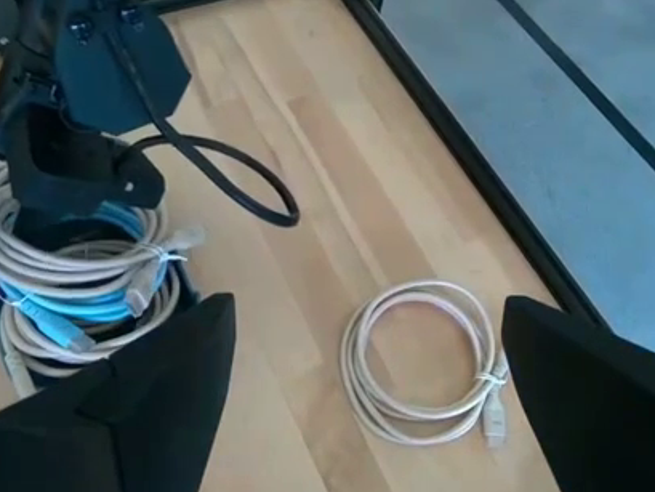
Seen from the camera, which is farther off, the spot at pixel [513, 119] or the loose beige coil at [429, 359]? The more distant is the spot at pixel [513, 119].
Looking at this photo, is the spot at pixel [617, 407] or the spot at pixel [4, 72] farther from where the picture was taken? It's the spot at pixel [4, 72].
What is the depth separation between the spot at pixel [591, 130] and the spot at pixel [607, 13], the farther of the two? Around 31 cm deeper.
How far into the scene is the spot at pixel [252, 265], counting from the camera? Roughly 51 cm from the viewpoint.
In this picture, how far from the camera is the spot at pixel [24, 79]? I'd say 29 cm.
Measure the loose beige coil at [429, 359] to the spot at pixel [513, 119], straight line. Close to 148 cm.
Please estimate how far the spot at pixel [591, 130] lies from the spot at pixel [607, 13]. ~67 cm
